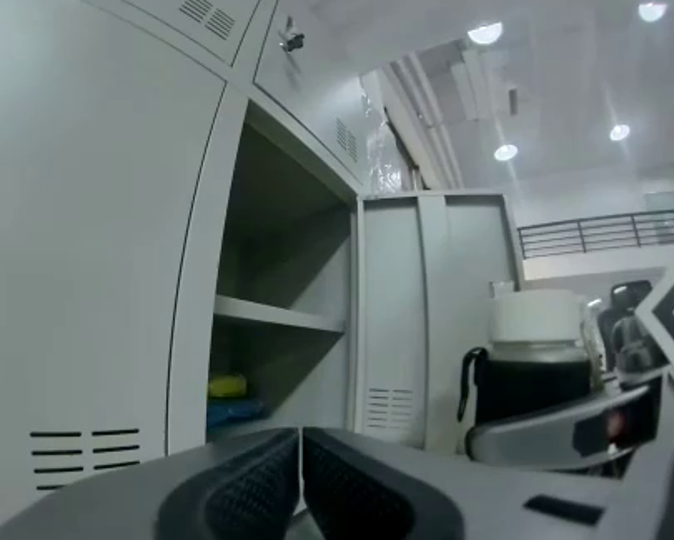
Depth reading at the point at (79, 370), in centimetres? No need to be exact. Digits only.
9
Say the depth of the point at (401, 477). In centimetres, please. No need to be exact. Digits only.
6
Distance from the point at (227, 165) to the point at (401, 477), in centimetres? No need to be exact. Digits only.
24
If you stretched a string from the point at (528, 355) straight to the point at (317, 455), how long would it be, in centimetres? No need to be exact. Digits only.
15
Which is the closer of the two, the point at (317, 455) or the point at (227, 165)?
point at (317, 455)
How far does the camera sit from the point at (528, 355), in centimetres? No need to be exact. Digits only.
15
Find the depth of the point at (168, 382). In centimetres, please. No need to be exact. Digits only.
13
